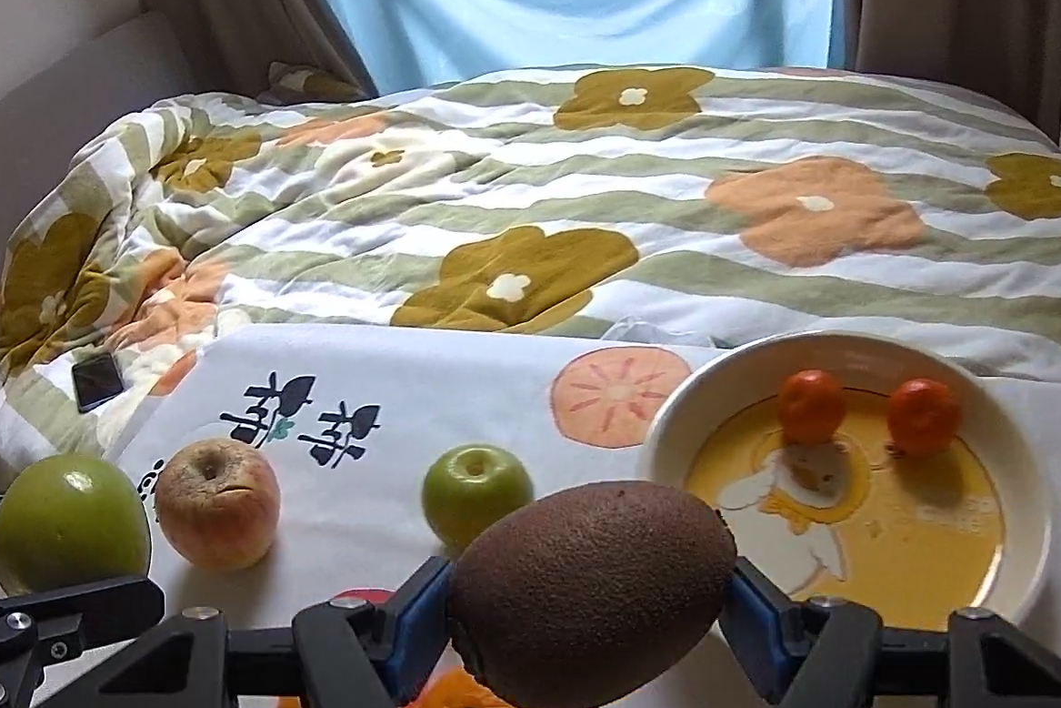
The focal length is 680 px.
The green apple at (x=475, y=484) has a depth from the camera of 12 inches.
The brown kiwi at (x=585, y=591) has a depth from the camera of 5 inches.
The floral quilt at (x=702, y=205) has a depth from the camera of 34 inches.
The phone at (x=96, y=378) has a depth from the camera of 33 inches.
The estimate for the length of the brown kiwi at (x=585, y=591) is 2 inches.
